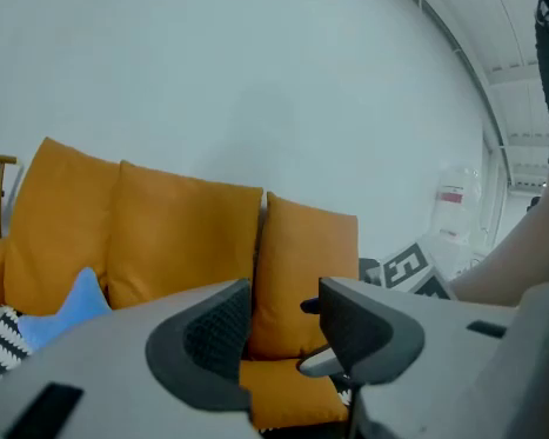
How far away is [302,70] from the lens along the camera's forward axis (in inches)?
19.75

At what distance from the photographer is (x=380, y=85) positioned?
60.9cm

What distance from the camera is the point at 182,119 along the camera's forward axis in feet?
1.452

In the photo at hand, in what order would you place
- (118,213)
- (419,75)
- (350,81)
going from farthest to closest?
(419,75) → (350,81) → (118,213)

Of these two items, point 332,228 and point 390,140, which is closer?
point 332,228

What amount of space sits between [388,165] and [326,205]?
40.1 centimetres

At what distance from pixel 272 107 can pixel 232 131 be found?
0.156 m

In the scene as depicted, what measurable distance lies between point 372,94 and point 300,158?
1.589ft

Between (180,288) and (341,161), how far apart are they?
65.9cm

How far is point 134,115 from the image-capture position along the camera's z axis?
1.297 ft

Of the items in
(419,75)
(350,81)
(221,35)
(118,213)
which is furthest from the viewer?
(419,75)

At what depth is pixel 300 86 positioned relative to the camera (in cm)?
51.6

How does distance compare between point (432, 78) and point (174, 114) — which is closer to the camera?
point (174, 114)

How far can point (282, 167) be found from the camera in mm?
569

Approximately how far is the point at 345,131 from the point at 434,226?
93.6 centimetres

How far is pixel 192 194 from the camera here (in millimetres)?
409

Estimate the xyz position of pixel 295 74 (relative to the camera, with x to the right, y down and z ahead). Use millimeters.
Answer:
(71, -507, 501)

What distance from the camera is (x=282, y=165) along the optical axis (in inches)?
22.35

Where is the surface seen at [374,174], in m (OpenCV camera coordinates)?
(0.443, -0.189, 0.703)

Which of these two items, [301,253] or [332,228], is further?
[332,228]

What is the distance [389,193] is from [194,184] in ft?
2.733

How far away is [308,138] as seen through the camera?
1.876ft

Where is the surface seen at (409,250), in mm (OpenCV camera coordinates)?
(158, 41, 180)
